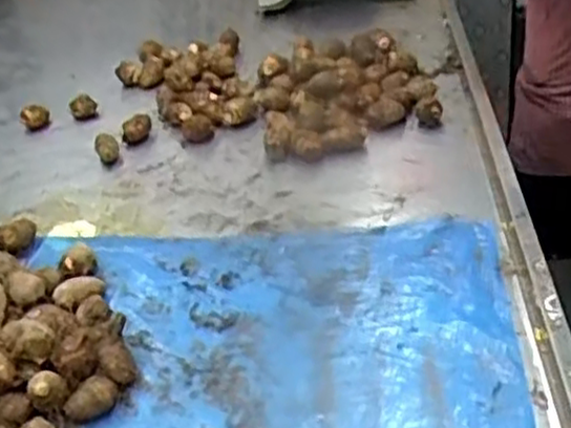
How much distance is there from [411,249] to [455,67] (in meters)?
0.394

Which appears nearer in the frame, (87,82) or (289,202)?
(289,202)

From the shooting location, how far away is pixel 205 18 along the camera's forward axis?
1504 mm

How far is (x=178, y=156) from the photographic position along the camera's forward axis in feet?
3.494

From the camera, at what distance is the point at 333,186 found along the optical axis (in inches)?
38.38

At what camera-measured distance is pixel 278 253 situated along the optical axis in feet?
2.899

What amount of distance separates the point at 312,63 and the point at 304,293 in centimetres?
41.8

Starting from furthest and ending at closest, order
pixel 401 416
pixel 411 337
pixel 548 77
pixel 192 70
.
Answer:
pixel 548 77, pixel 192 70, pixel 411 337, pixel 401 416

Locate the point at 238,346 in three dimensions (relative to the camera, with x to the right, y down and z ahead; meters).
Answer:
(-0.047, 0.134, 0.774)

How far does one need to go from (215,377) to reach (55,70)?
0.775 meters

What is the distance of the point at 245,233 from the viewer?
92.1 cm

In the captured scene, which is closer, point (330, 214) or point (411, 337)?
point (411, 337)

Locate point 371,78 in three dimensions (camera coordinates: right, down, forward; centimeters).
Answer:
(12.3, -19.6, 110.1)

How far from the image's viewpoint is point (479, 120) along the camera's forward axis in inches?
40.43

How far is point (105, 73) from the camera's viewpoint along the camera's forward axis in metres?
1.291

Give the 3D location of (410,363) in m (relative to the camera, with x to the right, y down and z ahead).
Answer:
(0.119, 0.142, 0.725)

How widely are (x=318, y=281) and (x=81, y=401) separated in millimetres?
278

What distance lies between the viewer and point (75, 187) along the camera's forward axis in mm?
1025

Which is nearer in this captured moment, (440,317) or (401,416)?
(401,416)

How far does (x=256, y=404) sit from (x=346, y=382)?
3.39 inches

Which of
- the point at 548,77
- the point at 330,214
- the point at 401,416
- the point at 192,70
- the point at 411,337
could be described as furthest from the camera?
the point at 548,77

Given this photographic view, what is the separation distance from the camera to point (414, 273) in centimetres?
81.8

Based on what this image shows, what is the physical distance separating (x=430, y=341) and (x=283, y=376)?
14.6 centimetres
